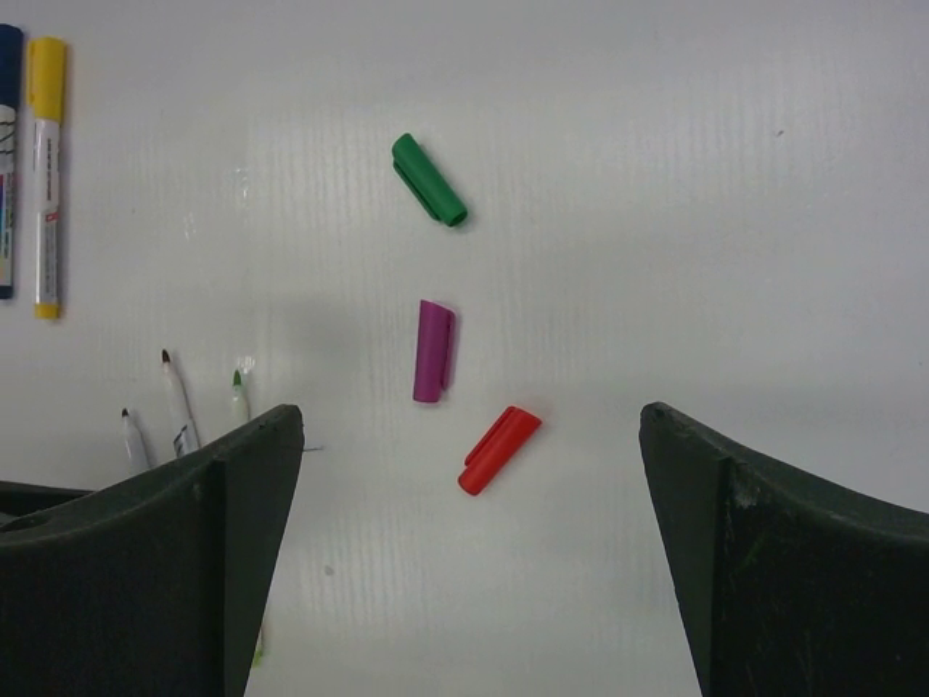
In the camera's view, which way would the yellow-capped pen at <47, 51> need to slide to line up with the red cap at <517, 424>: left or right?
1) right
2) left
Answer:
1
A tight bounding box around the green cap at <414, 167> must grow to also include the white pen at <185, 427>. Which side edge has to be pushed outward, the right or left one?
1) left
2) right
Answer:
1
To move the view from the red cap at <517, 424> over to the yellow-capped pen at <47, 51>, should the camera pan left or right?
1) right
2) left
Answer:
2
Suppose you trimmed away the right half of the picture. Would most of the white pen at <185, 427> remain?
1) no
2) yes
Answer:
2
